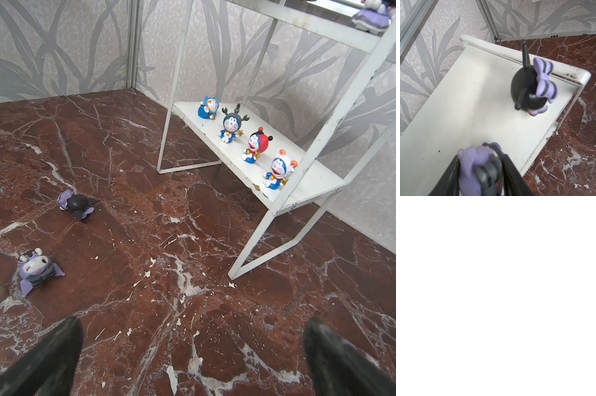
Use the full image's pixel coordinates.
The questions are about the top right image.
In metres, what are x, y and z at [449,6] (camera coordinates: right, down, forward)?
(-0.198, -0.347, 0.419)

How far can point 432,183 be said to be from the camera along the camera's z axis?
13.9cm

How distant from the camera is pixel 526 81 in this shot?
0.295 ft

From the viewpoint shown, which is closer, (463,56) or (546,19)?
(463,56)

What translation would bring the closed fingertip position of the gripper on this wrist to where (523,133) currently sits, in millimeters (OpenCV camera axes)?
(42, -13, 34)

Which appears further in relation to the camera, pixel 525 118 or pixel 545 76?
pixel 525 118

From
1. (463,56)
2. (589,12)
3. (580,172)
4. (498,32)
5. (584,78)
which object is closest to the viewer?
(584,78)

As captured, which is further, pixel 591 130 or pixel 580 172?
pixel 591 130

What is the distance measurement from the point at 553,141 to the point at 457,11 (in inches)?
24.12

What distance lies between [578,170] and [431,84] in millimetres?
564

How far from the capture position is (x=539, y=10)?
0.55 meters

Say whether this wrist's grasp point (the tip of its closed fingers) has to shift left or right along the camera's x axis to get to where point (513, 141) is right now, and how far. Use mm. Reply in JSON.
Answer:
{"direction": "right", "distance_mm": 31}

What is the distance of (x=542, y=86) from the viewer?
0.261 ft

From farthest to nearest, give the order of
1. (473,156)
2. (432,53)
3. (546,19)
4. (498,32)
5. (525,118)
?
1. (498,32)
2. (546,19)
3. (432,53)
4. (525,118)
5. (473,156)

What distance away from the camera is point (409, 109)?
350mm

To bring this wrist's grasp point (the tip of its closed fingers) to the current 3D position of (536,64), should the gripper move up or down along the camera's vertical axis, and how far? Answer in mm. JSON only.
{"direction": "up", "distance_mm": 74}

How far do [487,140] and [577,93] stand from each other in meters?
0.11

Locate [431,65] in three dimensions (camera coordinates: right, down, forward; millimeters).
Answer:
(-262, -120, 396)

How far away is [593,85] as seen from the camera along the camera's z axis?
436 millimetres

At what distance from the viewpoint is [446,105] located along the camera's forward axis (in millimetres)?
182

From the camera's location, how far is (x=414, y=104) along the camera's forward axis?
14.24 inches

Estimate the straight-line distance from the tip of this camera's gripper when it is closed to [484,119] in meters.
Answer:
0.06

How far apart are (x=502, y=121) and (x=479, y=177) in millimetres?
77

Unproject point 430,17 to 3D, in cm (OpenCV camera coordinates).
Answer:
(-24.3, -27.1, 36.3)

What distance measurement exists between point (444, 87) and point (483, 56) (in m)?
0.09

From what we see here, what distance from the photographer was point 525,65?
0.304ft

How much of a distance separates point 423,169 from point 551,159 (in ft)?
1.26
